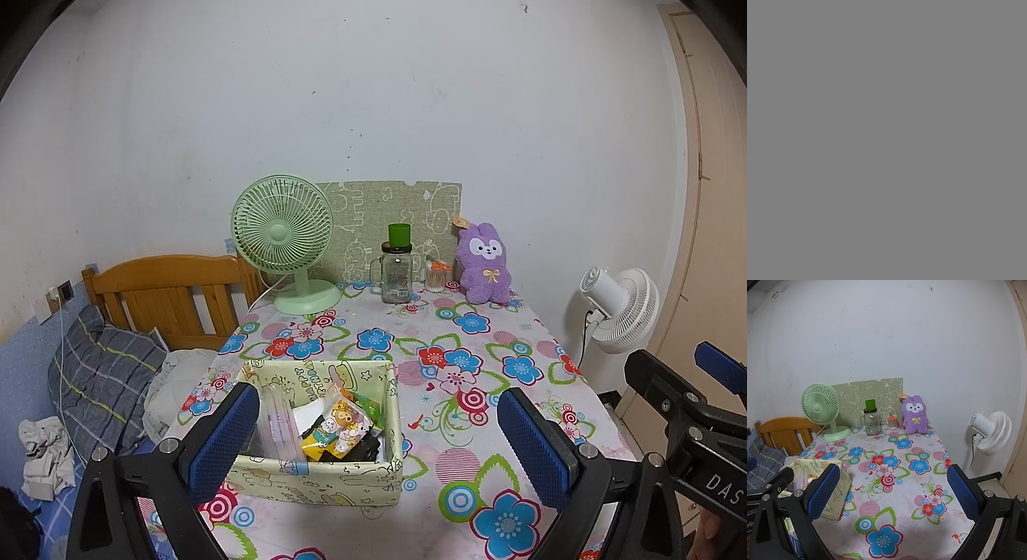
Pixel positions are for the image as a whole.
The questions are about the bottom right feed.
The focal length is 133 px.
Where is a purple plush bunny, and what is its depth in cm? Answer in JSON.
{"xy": [915, 415], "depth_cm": 68.3}
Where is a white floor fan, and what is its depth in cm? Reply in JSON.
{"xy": [991, 430], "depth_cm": 62.0}
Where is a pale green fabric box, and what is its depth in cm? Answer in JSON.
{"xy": [839, 492], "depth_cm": 30.4}
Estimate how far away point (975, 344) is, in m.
0.601
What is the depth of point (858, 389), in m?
0.757
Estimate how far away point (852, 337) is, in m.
0.620
